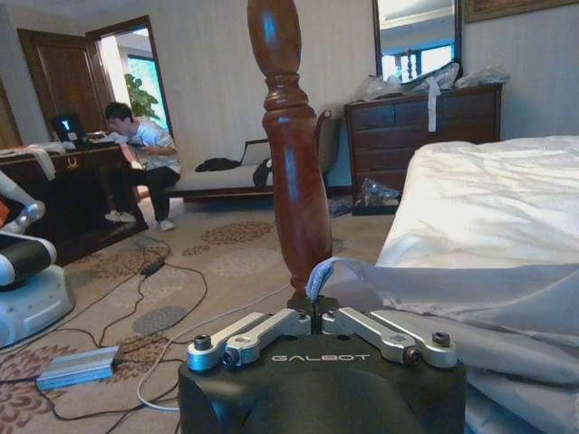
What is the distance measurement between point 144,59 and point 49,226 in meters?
2.68

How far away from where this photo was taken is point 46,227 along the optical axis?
8.852 feet

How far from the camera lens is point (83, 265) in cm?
253.5

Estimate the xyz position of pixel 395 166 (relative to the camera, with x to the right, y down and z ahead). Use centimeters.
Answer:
(89.5, -42.8, 301.4)

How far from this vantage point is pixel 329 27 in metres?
3.31

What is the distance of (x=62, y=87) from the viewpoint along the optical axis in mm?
3908

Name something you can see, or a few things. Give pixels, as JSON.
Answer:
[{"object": "fabric", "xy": [425, 290]}]

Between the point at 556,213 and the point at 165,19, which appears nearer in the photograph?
the point at 556,213

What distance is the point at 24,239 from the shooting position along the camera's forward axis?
1.68 metres

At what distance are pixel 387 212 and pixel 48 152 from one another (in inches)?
99.74

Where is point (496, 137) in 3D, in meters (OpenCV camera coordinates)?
(1.570, -0.606, 2.699)

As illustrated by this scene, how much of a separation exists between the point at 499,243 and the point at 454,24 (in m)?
3.15

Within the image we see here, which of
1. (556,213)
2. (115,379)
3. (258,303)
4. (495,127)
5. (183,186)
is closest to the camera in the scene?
(556,213)

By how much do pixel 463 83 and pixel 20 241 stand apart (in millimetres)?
3044

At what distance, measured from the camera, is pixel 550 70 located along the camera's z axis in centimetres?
285.6

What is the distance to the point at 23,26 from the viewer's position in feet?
12.10

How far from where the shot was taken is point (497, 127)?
268.0 centimetres

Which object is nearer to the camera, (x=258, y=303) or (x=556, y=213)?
(x=556, y=213)
